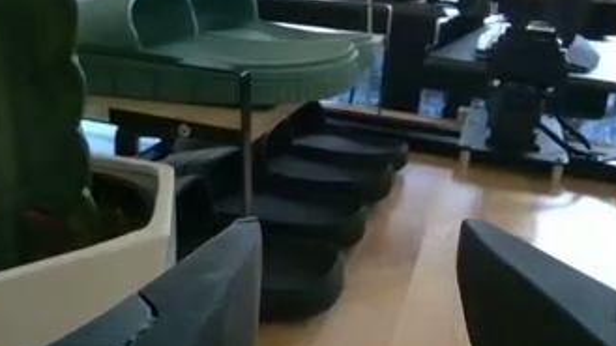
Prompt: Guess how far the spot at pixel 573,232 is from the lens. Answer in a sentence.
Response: The estimated depth of the spot at pixel 573,232 from the camera is 57.8 cm.

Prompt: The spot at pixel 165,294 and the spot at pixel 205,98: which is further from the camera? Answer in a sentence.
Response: Of the spot at pixel 165,294 and the spot at pixel 205,98, the one with the larger depth is the spot at pixel 205,98.

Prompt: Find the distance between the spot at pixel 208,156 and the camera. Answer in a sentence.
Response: The spot at pixel 208,156 appears at a camera distance of 55.6 cm.

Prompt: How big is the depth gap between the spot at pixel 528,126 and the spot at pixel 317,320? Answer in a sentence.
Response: How much farther the spot at pixel 528,126 is than the spot at pixel 317,320 from the camera: 30.2 cm.

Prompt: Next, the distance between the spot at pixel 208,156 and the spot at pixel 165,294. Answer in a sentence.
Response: distance from the spot at pixel 208,156 to the spot at pixel 165,294 is roughly 48.5 cm

